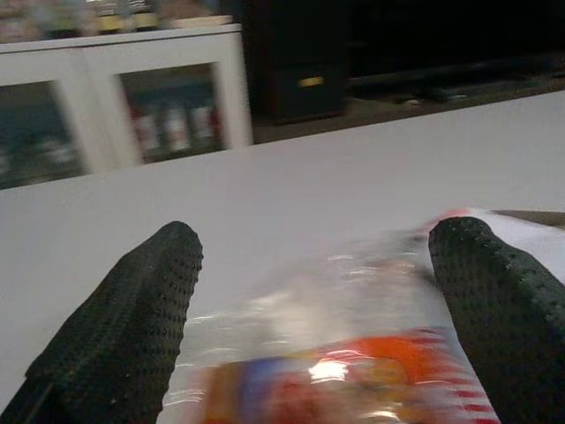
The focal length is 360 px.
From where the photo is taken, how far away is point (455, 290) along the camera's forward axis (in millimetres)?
90

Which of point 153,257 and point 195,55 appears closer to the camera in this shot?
point 153,257

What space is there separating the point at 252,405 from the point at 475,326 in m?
0.08

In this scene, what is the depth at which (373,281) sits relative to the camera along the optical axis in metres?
0.22

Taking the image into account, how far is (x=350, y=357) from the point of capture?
14.5 centimetres

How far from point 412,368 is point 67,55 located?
3.052 feet

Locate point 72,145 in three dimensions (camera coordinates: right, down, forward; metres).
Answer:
(-0.534, -0.160, 0.889)

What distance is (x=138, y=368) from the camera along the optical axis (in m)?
0.06

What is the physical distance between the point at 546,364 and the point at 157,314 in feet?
0.23

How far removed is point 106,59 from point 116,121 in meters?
0.14

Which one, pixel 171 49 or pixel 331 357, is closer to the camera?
pixel 331 357

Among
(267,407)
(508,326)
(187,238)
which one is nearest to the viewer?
(508,326)

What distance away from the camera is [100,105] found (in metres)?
0.85

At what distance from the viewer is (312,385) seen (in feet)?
0.44

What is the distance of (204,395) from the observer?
5.44 inches

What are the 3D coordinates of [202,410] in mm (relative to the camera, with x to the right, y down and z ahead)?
(-32, 74, 132)

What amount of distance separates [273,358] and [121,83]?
0.89 meters

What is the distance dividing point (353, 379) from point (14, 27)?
1199 mm

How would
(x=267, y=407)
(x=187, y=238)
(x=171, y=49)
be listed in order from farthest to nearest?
(x=171, y=49) → (x=267, y=407) → (x=187, y=238)

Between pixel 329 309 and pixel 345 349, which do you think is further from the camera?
pixel 329 309

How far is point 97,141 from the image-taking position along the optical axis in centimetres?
87.8

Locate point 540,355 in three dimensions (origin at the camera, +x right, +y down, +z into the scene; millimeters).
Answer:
(43, 25, 61)

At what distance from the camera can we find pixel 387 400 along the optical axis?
130 millimetres
